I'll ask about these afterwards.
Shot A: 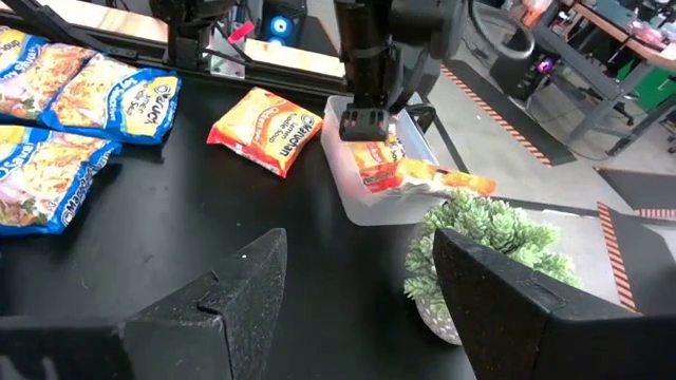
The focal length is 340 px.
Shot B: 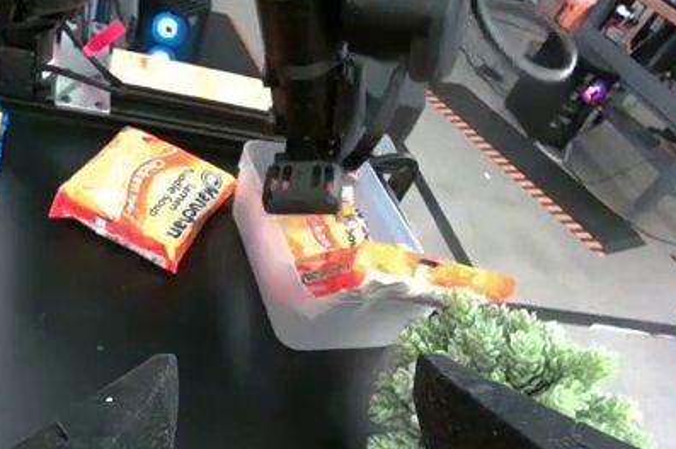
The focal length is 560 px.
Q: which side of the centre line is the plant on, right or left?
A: right
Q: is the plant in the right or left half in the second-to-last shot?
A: right
